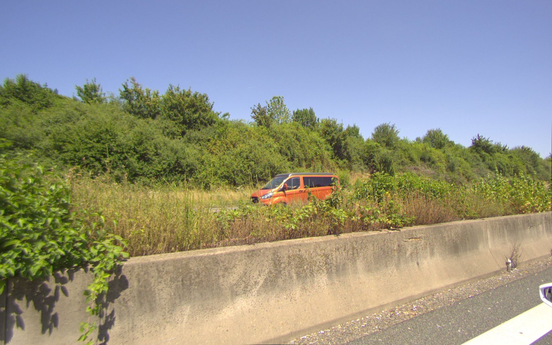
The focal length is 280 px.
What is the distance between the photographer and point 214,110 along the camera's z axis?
31.1 m

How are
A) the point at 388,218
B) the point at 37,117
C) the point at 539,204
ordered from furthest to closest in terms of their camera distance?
the point at 37,117 > the point at 539,204 > the point at 388,218

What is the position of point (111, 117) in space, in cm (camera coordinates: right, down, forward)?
(-1394, -458, 2376)

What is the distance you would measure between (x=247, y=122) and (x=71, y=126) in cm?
1561

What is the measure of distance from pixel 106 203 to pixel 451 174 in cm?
5002

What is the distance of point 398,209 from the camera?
14.8ft

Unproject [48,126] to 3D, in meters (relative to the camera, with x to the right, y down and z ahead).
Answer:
(-17.51, -3.55, 21.60)

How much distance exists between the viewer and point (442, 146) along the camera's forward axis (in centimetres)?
4737

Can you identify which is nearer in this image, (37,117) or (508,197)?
(508,197)

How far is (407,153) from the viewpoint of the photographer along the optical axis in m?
44.0

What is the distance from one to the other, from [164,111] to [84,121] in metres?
7.39

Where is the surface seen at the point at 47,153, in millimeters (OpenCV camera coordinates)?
(-16754, -1439, 20594)

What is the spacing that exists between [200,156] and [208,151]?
1028 mm

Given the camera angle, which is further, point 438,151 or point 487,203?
point 438,151

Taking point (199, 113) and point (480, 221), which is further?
point (199, 113)

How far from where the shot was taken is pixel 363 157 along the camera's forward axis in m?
39.8

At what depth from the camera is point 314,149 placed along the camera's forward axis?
113 feet

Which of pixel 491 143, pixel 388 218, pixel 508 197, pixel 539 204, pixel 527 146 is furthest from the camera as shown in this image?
pixel 527 146

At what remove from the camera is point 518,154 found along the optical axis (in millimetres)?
62563

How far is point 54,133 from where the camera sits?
66.2 ft

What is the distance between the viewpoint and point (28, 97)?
25784 mm

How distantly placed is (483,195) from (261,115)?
26140mm

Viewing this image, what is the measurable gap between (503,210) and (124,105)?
96.5 ft
